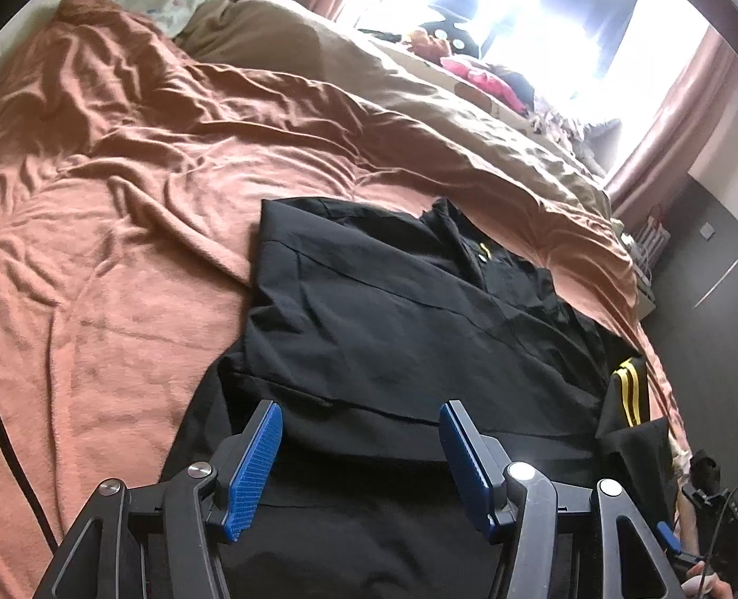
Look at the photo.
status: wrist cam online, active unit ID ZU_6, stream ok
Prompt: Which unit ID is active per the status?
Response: ZU_6

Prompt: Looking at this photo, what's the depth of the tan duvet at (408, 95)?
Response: ~72.7 cm

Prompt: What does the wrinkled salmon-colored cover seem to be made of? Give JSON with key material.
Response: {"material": "fabric"}

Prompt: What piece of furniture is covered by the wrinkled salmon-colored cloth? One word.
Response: bed

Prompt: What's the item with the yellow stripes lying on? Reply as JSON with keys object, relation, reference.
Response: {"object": "black garment", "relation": "on", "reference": "bed"}

